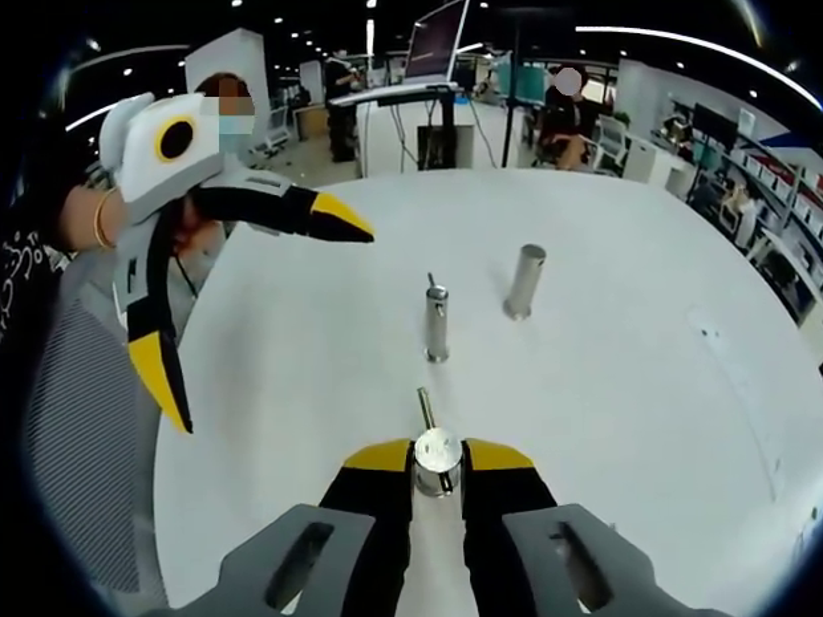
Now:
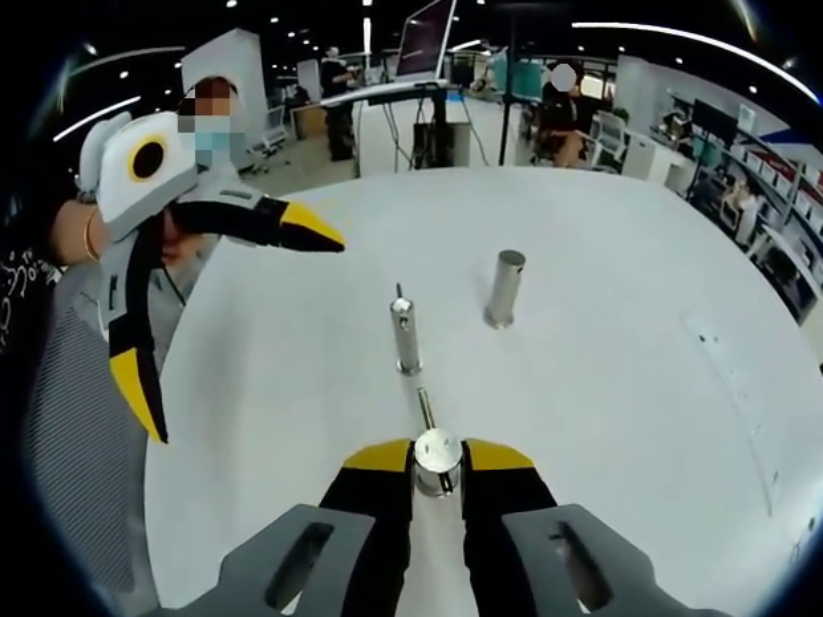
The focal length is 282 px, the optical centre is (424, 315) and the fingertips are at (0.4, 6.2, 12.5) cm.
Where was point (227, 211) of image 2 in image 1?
[254, 198]
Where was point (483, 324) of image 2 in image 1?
[503, 316]
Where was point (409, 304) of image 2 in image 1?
[445, 291]
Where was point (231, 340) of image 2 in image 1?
[246, 333]
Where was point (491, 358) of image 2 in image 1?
[509, 350]
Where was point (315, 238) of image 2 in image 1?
[345, 227]
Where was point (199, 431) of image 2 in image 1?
[217, 425]
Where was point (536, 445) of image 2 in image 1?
[541, 442]
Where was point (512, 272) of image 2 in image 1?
[533, 265]
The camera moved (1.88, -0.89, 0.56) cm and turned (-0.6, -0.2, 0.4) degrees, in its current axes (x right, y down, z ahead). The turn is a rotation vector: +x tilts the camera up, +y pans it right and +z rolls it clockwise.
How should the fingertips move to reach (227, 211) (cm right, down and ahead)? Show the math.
Same point in image 1: (254, 198)
Lens distortion: too large to triangulate
Depth ≈ 14.3 cm
Right of the camera ≈ -13.0 cm
Down from the camera ≈ -6.9 cm
From the fingertips = (right, down, depth) - fingertips = (-13.0, -6.9, 14.3) - (0.4, 6.2, 12.5) = (-13.4, -13.1, 1.8) cm
If I closed now, would that point be between the fingertips? no
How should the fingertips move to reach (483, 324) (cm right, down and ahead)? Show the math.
Same point in image 1: (503, 316)
Lens distortion: small
Without the rotation = (503, 316) rotated by (0.6, 0.2, -0.4) degrees = (504, 312)
Disparity in x = 504 - 483 = 21 px
Pixels from centre = 504 - 424 = 80 px
Depth = (focal length * move right - pixels from centre * move ahead) / disparity = (282 * 1.88 - 80 * 0.56) / 21 = (530.16 - 44.8) / 21 = 485.36 / 21 = 23.1 cm
Right of the camera ≈ 5.0 cm
Down from the camera ≈ 0.7 cm
From the fingertips = (right, down, depth) - fingertips = (5.0, 0.7, 23.1) - (0.4, 6.2, 12.5) = (4.6, -5.5, 10.6) cm
If I closed now, would that point be between the fingertips? no
